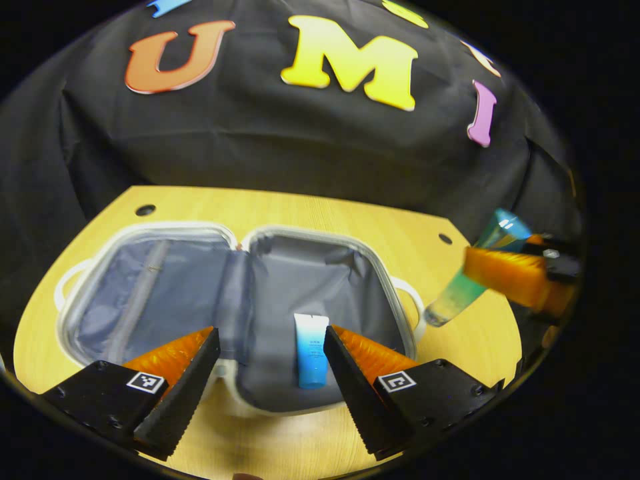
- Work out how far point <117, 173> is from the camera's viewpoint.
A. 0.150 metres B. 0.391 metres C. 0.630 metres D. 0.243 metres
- B. 0.391 metres
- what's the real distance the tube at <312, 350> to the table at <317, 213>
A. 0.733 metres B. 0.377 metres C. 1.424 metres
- B. 0.377 metres
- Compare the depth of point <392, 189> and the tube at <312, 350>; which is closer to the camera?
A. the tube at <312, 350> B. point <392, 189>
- A. the tube at <312, 350>
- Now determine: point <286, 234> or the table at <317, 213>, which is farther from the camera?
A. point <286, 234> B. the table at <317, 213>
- B. the table at <317, 213>
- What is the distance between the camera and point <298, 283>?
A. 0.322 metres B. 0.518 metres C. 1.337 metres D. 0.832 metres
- A. 0.322 metres
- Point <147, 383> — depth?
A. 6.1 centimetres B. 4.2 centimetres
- B. 4.2 centimetres
